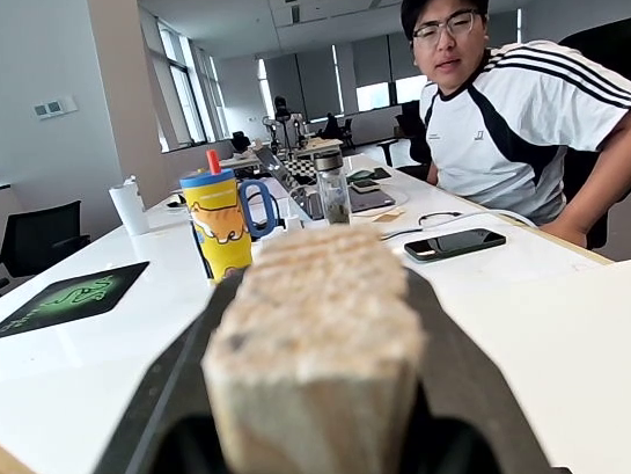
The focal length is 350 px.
> What distance is point <415, 216> from the camera at? A rough figure will do.
859 mm
> How much distance separates the camera from the short wooden bar at <314, 332>? A rough figure will do.
61 mm
> Which object, point <598, 276> or point <26, 432>, has more distance to the camera?
point <598, 276>
> Tell me which of point <324, 386> and point <6, 303> sits nearer to the lens.
point <324, 386>
